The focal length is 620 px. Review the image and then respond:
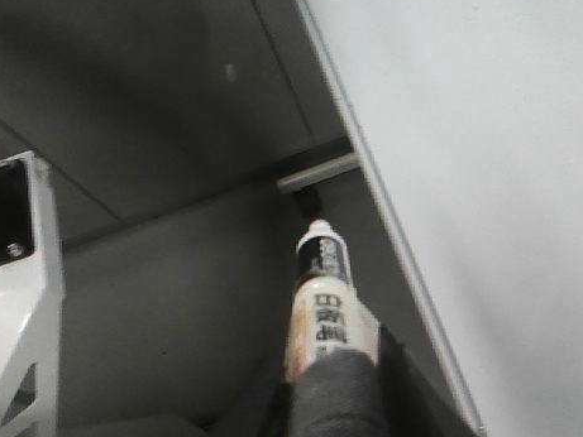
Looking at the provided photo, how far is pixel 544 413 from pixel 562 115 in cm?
16.1

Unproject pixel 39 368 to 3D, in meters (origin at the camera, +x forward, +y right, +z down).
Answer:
(0.458, -0.179, 0.107)

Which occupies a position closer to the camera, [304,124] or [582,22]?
[582,22]

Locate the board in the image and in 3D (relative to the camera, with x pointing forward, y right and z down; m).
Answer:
(558, 131), at (0.309, 0.134, -0.044)

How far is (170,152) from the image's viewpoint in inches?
43.99

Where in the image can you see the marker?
(324, 297)

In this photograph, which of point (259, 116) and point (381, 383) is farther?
point (259, 116)

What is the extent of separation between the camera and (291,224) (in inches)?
48.71

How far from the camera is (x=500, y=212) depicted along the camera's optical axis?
355 millimetres

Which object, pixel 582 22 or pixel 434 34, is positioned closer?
pixel 582 22

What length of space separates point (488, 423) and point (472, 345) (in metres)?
0.05

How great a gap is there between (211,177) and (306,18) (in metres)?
0.66

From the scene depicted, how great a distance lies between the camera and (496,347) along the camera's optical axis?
0.37m

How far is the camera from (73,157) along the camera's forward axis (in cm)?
105.4

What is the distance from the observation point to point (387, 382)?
9.7cm

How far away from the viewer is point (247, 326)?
1177mm

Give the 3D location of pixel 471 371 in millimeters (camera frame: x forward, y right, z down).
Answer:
(393, 115, 99)

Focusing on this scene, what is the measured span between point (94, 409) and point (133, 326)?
0.17m

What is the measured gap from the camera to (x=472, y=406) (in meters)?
0.39
